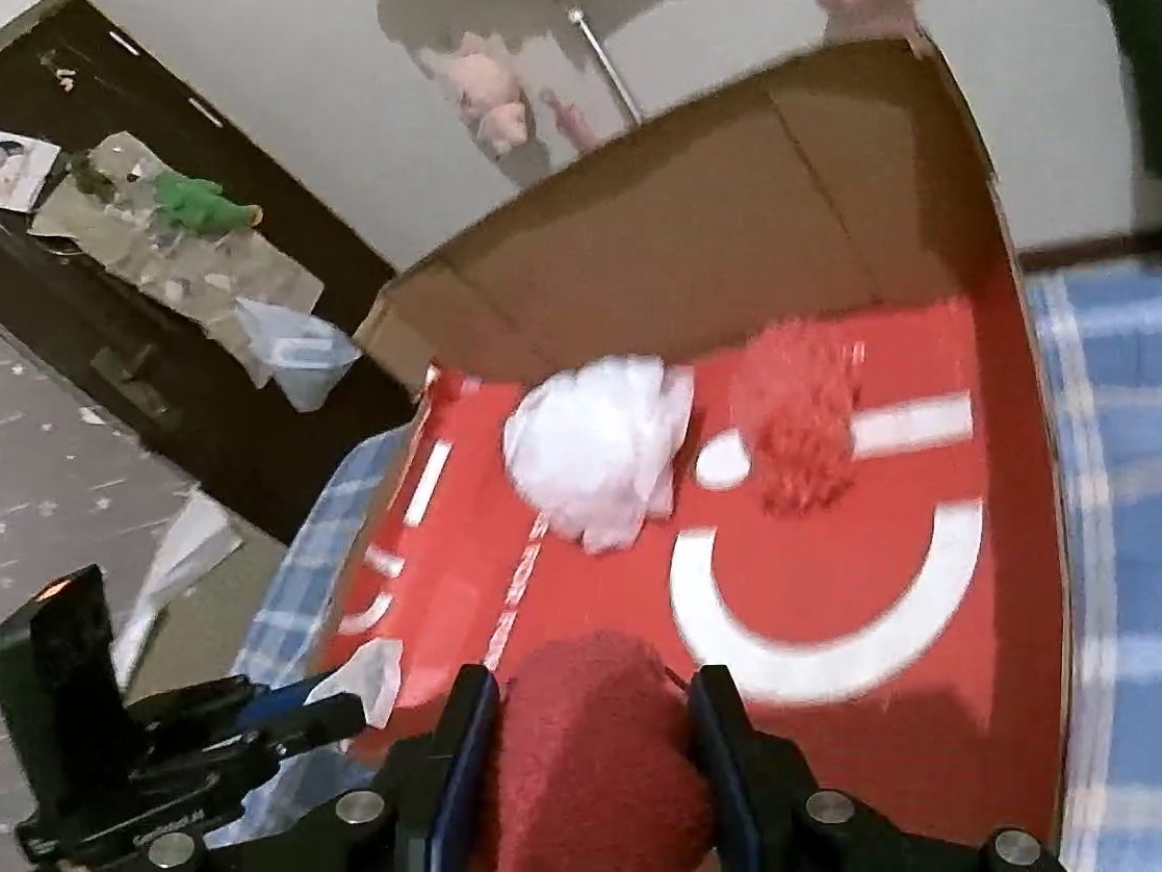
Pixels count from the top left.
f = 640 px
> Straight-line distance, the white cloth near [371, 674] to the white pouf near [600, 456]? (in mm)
~137 mm
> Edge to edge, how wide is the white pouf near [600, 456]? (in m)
~0.083 m
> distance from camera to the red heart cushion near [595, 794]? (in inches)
~3.4 in
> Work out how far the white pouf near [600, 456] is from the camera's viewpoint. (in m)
~0.283 m
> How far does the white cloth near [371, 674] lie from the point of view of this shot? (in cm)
~25.3 cm
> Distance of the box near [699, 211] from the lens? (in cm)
~27.4 cm
